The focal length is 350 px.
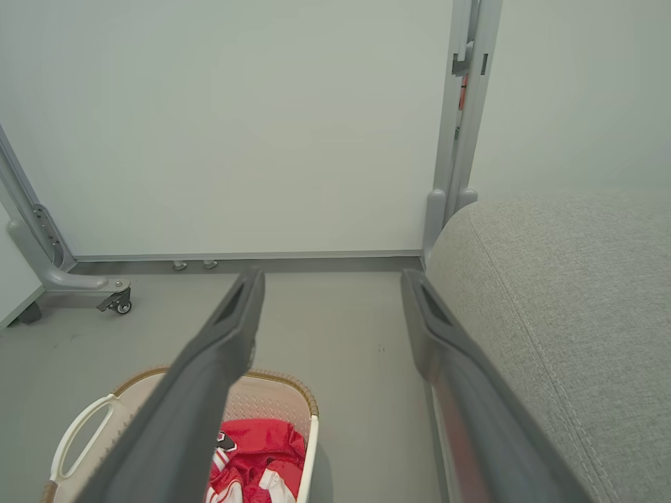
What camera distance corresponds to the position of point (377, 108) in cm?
67.0

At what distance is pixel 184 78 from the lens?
2.114 feet

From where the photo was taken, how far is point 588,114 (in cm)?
66.1

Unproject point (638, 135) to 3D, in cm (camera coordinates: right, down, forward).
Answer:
(59.4, -22.8, 67.6)

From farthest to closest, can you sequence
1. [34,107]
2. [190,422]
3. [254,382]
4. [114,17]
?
[34,107]
[114,17]
[254,382]
[190,422]

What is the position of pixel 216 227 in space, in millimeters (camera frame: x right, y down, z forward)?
(-291, -58, 824)

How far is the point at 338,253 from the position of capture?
0.853m

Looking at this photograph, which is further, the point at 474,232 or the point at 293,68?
the point at 293,68

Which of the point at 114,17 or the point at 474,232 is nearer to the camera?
the point at 474,232

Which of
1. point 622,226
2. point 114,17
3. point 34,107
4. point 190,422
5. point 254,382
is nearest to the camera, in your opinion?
point 190,422

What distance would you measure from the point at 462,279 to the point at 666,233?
0.200m

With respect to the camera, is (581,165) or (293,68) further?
(581,165)

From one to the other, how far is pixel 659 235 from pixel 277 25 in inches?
24.69

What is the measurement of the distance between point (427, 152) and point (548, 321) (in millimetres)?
497

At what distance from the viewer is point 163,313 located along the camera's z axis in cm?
79.9

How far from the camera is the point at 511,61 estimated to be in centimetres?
61.8

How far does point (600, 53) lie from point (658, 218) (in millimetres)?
409

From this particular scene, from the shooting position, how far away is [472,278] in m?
0.387

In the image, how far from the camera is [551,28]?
1.927 ft

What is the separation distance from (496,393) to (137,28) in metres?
0.792

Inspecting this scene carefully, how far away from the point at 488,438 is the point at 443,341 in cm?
2.4

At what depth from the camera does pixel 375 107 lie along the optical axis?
2.195ft

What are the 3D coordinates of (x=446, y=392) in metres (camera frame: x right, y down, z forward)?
(0.024, 0.031, 0.075)
